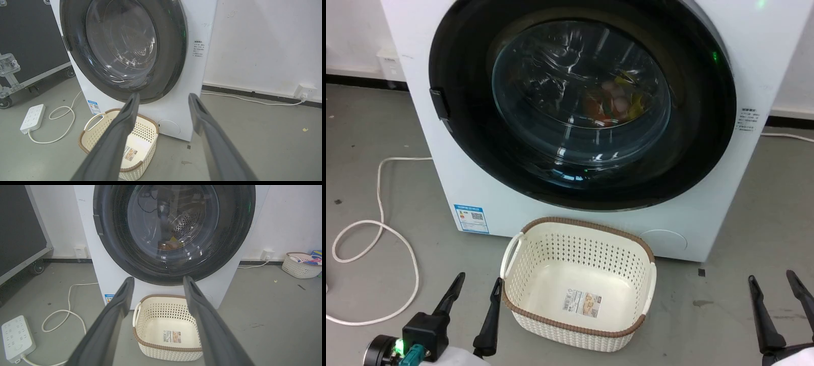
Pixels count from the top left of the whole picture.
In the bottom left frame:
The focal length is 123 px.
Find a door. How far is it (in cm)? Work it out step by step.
Pixel: (234, 235)
Edge pixels: (99, 235), (246, 235)
Span in pixels = 246 - 99 = 147 px
Real span ≈ 48.7 cm
Distance = focal length × real span / span in pixels = 123 × 48.7 / 147 = 40.7 cm
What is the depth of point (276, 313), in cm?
70.1
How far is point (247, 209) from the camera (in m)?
0.362
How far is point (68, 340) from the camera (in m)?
0.544
